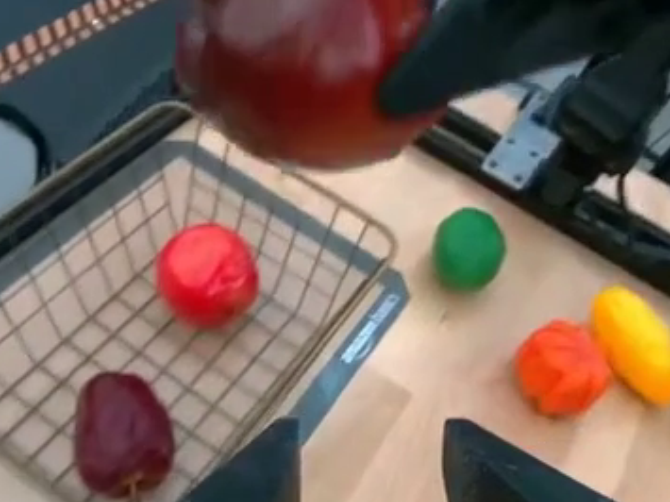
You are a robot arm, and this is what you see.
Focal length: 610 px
Is the small bright red round fruit at [210, 272] slimmer than 5 in?
a. No
b. Yes
b

Is the dark maroon pear-shaped fruit at [125, 431] less than 2 in wide?
a. No
b. Yes
a

Image question: is the dark maroon pear-shaped fruit at [125, 431] up or down from the small bright red round fruit at [210, 272]?
a. up
b. down
b

Toward which side of the image, left or right, must the dark maroon pear-shaped fruit at [125, 431] move to be horizontally centred?
a. left
b. right
b

